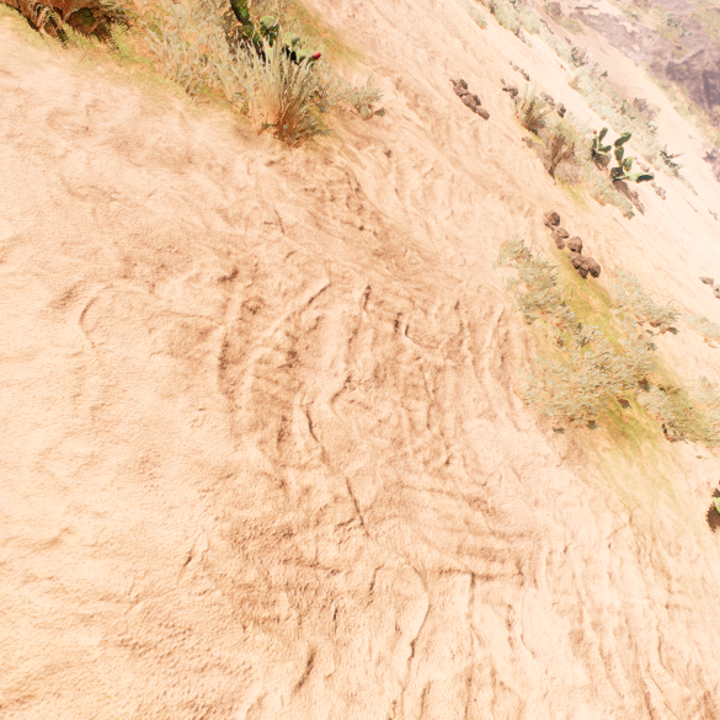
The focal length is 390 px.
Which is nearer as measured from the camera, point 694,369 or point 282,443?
point 282,443

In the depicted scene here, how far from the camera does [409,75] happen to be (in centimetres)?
418

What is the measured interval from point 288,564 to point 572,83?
14149 mm

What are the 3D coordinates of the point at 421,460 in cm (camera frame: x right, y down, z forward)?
(26, 44, 170)

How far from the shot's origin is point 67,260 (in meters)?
1.31

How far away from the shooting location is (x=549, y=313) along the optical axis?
309 centimetres

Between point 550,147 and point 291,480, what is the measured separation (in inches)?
223

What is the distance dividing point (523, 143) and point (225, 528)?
19.7 ft

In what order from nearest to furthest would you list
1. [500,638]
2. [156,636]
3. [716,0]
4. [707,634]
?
1. [156,636]
2. [500,638]
3. [707,634]
4. [716,0]

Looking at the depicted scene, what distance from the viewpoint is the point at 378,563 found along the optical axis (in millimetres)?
1330

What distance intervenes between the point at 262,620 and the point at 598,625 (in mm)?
1560

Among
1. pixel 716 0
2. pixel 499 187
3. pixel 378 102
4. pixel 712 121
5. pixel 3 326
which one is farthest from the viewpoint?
pixel 716 0

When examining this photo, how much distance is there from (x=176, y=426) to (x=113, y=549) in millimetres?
376

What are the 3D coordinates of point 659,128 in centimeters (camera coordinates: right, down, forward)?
(1470, -1136, 1995)

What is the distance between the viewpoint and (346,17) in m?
4.03

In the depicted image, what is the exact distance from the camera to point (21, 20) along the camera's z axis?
1.73 metres

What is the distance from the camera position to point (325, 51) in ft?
10.4

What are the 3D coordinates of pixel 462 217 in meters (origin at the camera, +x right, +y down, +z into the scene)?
(0.79, -1.11, 3.12)

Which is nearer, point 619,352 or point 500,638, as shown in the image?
point 500,638

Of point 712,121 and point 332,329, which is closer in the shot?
point 332,329

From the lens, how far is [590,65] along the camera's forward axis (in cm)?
1478

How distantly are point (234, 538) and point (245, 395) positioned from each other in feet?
1.57

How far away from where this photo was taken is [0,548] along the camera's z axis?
0.90 m
